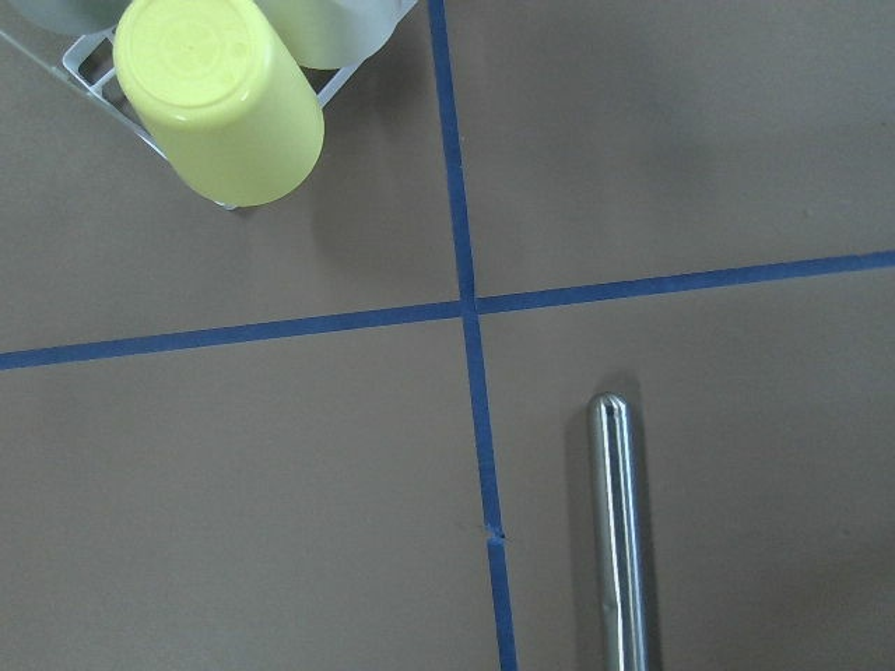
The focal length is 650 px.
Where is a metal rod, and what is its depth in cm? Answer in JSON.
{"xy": [610, 422], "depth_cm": 37.0}
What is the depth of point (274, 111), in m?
0.250
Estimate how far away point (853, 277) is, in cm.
38.4
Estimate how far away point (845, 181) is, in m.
0.385
